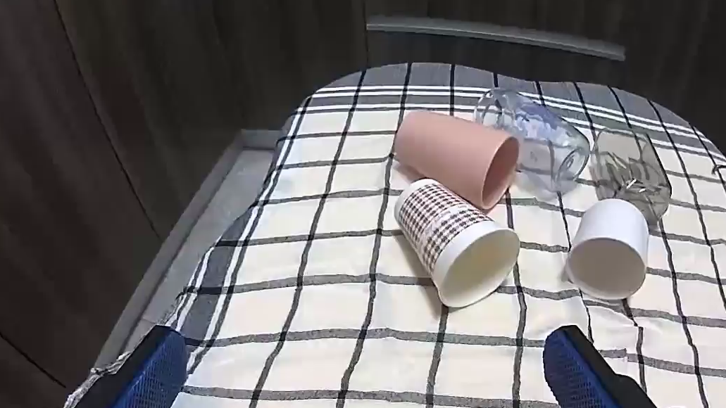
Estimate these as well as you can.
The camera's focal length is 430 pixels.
<question>If I'm facing the camera, should I look to my right or left of the plain white cup @ (610,250) to find the houndstooth-patterned paper cup @ (451,238)?</question>
<answer>Right.</answer>
<question>If a sideways scanning beam hits the plain white cup @ (610,250) after the pink cup @ (455,158), is it travelling toward the right or left?</question>
<answer>Right.</answer>
